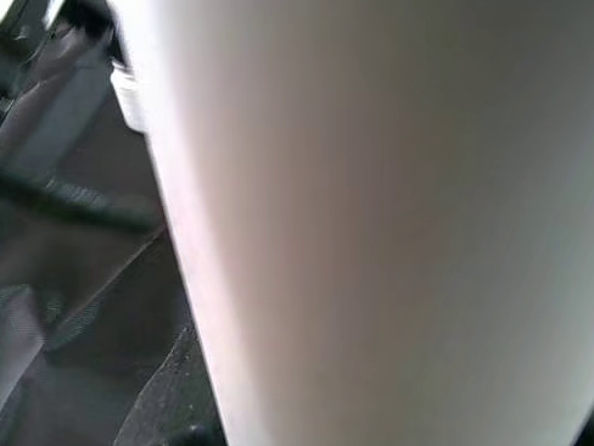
The actual distance between the leg seen at (392, 221) and pixel (214, 408) is close to 0.034 m.
The range from the camera to pixel (245, 308) is 0.058 m.
Measured from the camera, the leg seen at (392, 221) is 0.049 m away.
Measured point to point, pixel (593, 152) and pixel (281, 392) are 0.043 m apart.
The camera sees pixel (214, 408) at a depth of 0.062 m.
